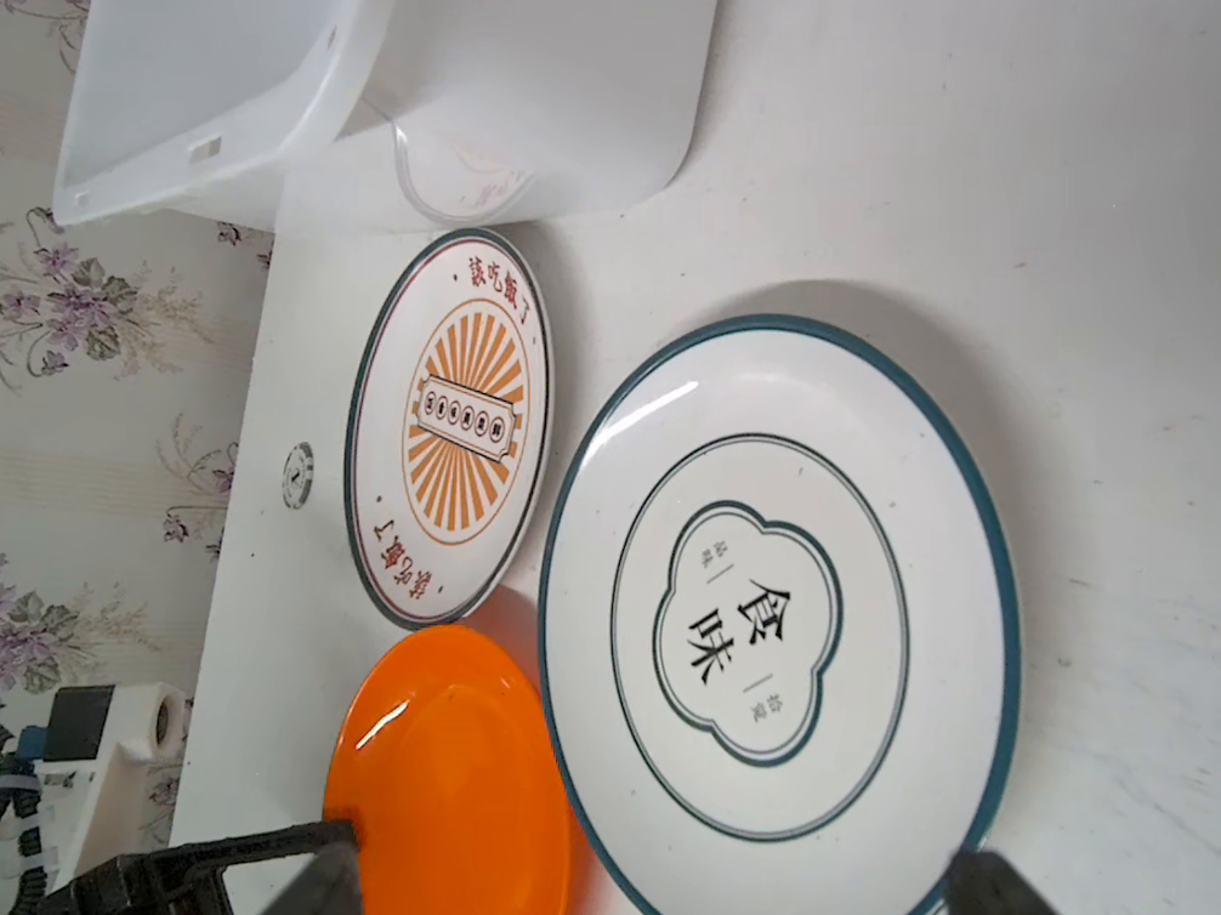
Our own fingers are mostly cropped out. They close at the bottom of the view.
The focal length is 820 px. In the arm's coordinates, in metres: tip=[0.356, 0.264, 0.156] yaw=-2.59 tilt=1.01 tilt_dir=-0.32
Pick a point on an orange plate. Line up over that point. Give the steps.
Orange plate: at (449, 793)
Where the gripper would land: (1074, 757)
Error right in the picture: about -0.255 m
Error up in the picture: about -0.035 m
Picture right, in the arm's axes = (cos(yaw), sin(yaw)) = (cos(-2.59), sin(-2.59)) = (-0.852, -0.524)
Picture up, in the arm's axes = (-sin(yaw), cos(yaw)) = (0.524, -0.852)
Move = error right * picture right + error up * picture up = -0.255 * (-0.852, -0.524) + (-0.035) * (0.524, -0.852) = (0.199, 0.163) m
Target = tip + move = (0.356, 0.264) + (0.199, 0.163) = (0.555, 0.427) m
Length of the move = sqrt(0.199^2 + 0.163^2) = 0.257 m
Lined up to begin with (within 0.02 m)? 0.257 >= 0.02, so no
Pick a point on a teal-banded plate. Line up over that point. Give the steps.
Teal-banded plate: at (781, 601)
Where the gripper would land: (1074, 757)
Error right in the picture: about -0.078 m
Error up in the picture: about 0.037 m
Picture right, in the arm's axes = (cos(yaw), sin(yaw)) = (cos(-2.59), sin(-2.59)) = (-0.852, -0.524)
Picture up, in the arm's axes = (-sin(yaw), cos(yaw)) = (0.524, -0.852)
Move = error right * picture right + error up * picture up = -0.078 * (-0.852, -0.524) + 0.037 * (0.524, -0.852) = (0.086, 0.009) m
Target = tip + move = (0.356, 0.264) + (0.086, 0.009) = (0.442, 0.273) m
Length of the move = sqrt(0.086^2 + 0.009^2) = 0.086 m
Lined up to begin with (within 0.02 m)? 0.086 >= 0.02, so no
